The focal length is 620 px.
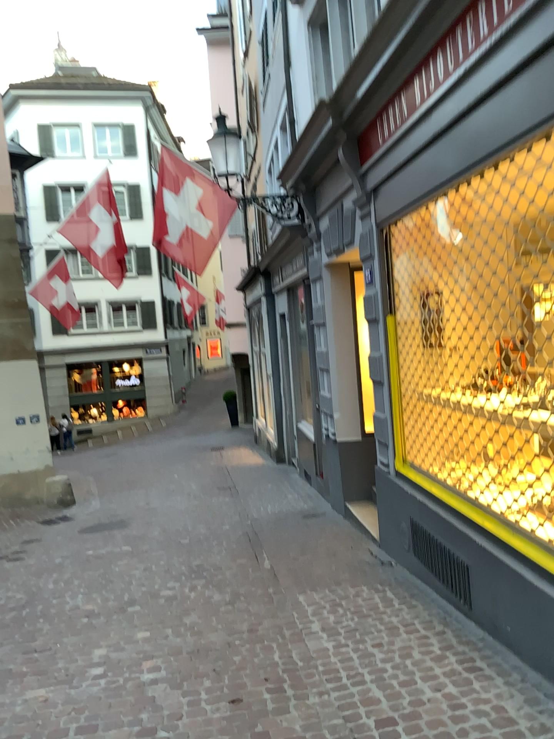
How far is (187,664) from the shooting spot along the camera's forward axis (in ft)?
12.1

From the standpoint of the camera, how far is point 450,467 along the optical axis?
4.50 metres

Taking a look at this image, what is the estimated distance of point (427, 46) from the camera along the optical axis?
144 inches

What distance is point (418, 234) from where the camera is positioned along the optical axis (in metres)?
4.48

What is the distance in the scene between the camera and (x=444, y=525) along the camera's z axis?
4.13m

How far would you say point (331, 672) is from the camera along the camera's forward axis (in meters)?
3.40

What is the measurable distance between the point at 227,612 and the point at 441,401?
219 cm

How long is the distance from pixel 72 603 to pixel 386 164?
13.8ft

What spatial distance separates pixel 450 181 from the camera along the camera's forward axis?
3.73m

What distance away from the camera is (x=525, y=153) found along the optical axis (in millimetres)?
3055

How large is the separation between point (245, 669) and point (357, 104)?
3.96m

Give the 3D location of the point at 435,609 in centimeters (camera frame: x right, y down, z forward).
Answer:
(107, 166, 413)

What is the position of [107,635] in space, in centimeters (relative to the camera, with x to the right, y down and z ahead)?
(-117, 189, 425)

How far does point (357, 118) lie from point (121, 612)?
13.8ft

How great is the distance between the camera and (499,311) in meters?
3.48

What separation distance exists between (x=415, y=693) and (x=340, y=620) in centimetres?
108

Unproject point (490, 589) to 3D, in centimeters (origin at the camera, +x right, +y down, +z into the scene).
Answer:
(121, 129, 348)

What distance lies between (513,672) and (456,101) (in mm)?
3064
